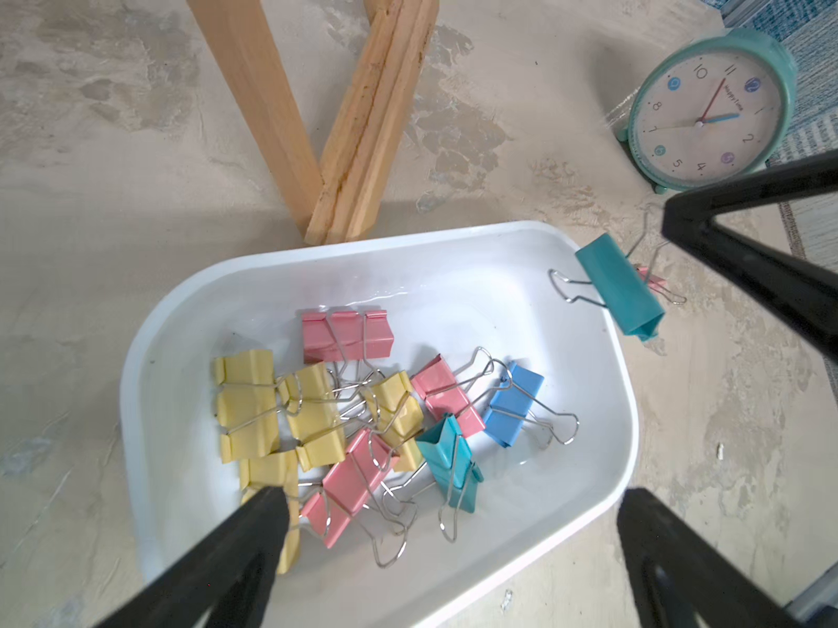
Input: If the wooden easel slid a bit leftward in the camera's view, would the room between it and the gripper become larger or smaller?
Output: larger
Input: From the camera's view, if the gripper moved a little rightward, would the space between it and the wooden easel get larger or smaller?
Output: larger
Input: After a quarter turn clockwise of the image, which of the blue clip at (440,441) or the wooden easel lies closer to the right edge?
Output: the wooden easel
